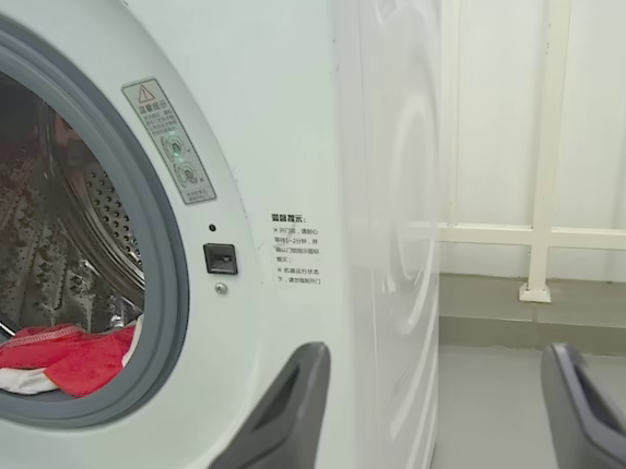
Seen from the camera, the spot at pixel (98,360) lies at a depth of 49.9 cm.
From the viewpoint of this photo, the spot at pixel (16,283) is 70.0 cm away.
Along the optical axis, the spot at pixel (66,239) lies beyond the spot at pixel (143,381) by 36.1 cm.
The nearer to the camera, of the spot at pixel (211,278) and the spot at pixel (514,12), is the spot at pixel (211,278).
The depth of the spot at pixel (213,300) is 38.7 cm.
